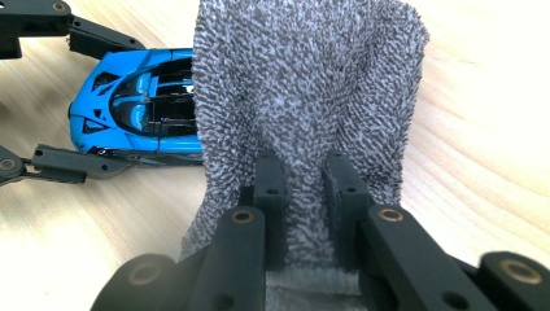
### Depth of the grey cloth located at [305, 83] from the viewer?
approximately 9.2 centimetres

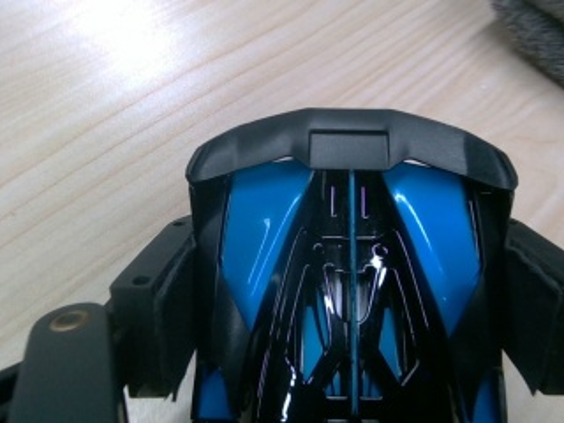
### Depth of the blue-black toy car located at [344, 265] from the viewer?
approximately 7.6 centimetres

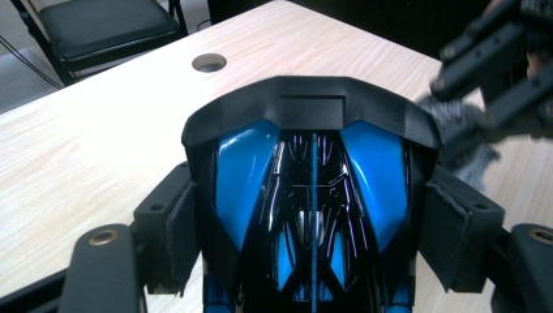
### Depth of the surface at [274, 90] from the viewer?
approximately 7.4 centimetres

